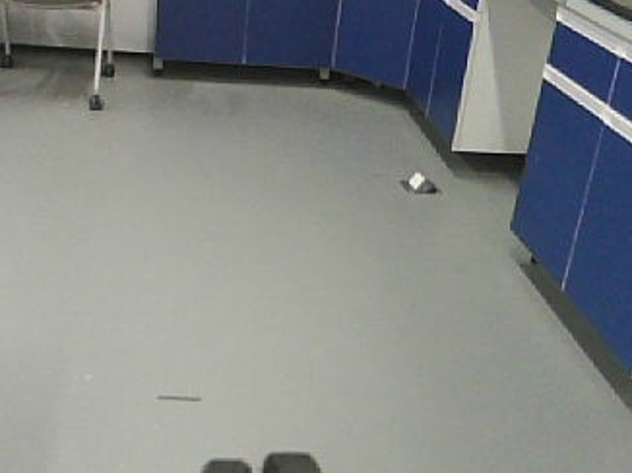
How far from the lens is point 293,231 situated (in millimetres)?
2743

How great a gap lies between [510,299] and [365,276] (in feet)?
1.220

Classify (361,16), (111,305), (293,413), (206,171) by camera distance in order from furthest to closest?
(361,16), (206,171), (111,305), (293,413)

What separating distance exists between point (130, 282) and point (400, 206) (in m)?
1.035

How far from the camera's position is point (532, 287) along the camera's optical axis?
8.388 ft

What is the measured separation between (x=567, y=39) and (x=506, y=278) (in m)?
0.627

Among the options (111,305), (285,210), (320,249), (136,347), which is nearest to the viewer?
(136,347)

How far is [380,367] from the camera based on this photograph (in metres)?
2.056

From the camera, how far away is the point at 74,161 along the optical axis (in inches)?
120.77

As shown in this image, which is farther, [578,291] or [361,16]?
[361,16]

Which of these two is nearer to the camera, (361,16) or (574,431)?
(574,431)

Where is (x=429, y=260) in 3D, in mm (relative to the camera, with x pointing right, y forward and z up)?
(310, 2648, -67)

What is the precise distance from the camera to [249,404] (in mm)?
1858

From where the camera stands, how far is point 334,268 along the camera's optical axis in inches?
99.22

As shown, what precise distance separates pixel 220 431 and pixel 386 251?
3.452 ft

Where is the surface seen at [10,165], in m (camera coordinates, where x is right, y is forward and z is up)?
(-0.953, 2.955, 0.222)

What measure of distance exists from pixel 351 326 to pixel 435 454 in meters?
0.516

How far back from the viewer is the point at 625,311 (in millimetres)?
2085

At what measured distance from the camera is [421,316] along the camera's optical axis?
2305 millimetres

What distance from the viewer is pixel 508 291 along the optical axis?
250.9 cm

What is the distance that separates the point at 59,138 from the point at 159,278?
1.122m

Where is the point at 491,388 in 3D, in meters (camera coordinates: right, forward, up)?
(0.365, 2.010, -0.318)

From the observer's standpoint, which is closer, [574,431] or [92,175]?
[574,431]
